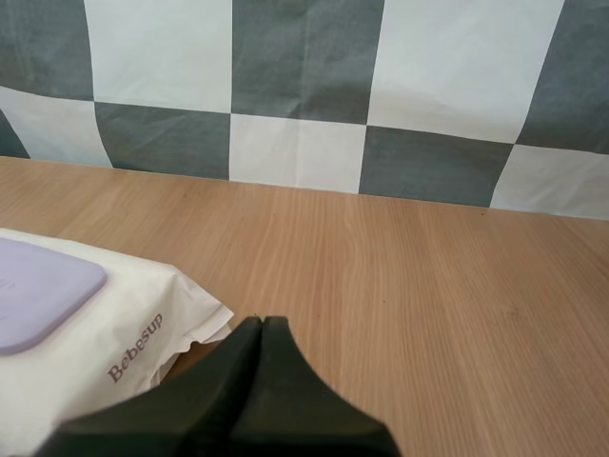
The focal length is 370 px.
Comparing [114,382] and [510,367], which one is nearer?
[114,382]

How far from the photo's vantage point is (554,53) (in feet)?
1.131

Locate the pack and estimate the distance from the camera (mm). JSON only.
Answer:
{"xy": [124, 352], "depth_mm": 181}

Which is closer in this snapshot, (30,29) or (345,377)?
(345,377)

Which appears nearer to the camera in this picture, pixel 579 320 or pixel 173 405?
pixel 173 405

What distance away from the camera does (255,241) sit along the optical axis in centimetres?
35.4

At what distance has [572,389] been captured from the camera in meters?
0.243

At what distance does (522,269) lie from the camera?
1.132ft

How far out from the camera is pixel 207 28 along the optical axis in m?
0.389

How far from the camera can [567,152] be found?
0.387m

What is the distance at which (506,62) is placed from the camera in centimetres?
35.7

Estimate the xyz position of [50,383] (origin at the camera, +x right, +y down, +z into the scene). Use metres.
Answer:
(-0.112, 0.066, 0.160)

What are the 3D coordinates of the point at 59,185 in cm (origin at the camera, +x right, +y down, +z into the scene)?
(-28.0, -5.3, 41.4)

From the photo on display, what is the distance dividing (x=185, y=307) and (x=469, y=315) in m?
0.216

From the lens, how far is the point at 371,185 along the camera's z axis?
0.441 metres

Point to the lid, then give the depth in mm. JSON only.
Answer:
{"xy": [38, 290], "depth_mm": 186}

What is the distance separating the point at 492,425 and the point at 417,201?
26.7 centimetres

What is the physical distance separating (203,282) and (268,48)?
259mm

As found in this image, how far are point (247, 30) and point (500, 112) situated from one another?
10.93 inches
